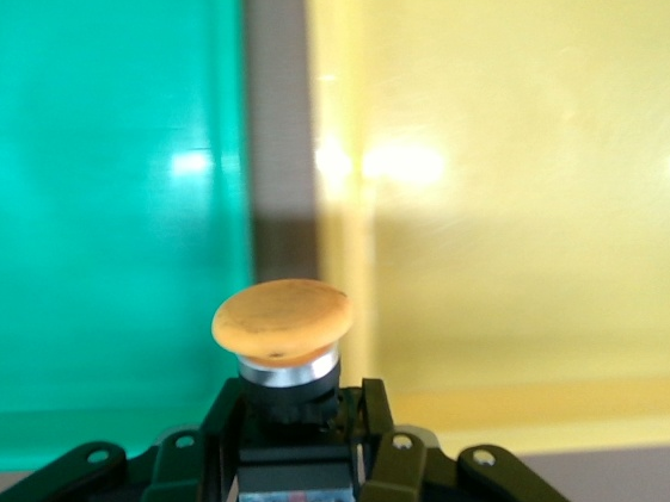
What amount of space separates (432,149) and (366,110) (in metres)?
0.04

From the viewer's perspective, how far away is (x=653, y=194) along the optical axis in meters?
0.25

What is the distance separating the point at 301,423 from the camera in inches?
4.99

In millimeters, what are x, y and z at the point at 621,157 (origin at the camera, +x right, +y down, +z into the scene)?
(154, -50, 244)

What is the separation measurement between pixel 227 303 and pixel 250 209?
4.59 inches

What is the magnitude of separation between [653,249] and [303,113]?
0.20 meters

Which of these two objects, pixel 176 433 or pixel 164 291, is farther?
pixel 164 291

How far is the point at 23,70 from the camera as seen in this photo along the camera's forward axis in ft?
0.76

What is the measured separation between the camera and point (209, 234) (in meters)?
0.24

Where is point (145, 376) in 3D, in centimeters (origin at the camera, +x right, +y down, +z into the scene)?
(-10.3, 6.8, 25.1)

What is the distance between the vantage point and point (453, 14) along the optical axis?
0.763 feet

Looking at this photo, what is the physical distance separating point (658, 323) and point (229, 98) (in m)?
0.26

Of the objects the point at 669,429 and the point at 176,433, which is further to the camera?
the point at 669,429

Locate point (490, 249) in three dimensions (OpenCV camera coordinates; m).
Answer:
(0.084, -0.001, 0.248)

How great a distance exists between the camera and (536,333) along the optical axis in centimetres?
25.5

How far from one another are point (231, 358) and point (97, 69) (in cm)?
16.5

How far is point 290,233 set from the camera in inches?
9.60

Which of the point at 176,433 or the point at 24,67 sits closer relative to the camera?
the point at 176,433

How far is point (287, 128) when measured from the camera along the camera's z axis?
0.24m

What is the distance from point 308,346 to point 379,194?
139 millimetres

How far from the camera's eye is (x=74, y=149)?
23.6cm
